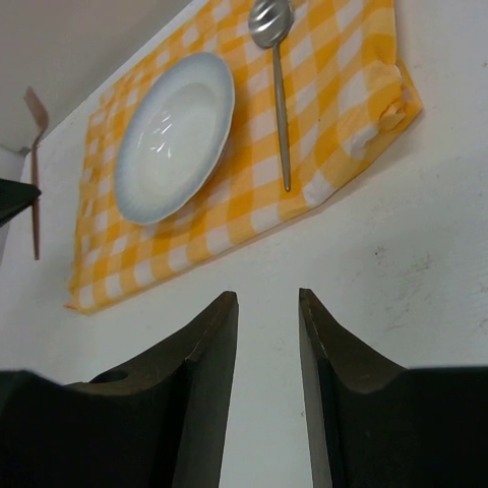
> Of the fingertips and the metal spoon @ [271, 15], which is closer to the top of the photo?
The metal spoon @ [271, 15].
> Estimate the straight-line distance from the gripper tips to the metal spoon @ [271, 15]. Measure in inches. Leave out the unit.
12.7
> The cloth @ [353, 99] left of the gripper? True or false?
False.
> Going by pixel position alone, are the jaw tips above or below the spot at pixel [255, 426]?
Above.
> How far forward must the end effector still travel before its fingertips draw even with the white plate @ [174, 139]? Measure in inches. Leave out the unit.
11.0
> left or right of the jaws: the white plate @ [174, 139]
left
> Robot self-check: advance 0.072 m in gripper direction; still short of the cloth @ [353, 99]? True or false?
True.
